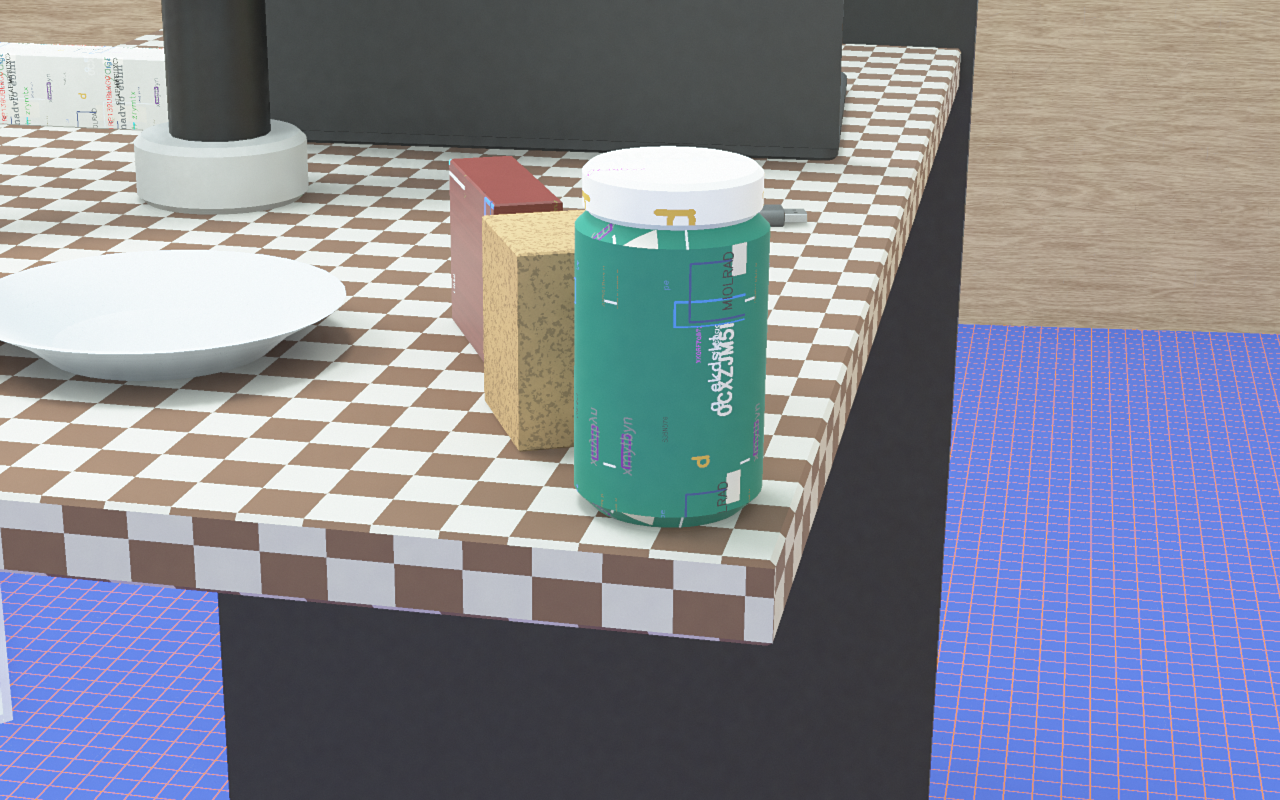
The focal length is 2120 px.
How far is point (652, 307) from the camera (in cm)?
67.3
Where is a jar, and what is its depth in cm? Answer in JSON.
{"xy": [670, 335], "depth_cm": 67.5}
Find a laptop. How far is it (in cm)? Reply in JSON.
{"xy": [562, 74], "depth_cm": 122.9}
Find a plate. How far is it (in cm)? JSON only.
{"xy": [162, 311], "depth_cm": 92.0}
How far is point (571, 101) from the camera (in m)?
1.24
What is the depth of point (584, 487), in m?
0.71
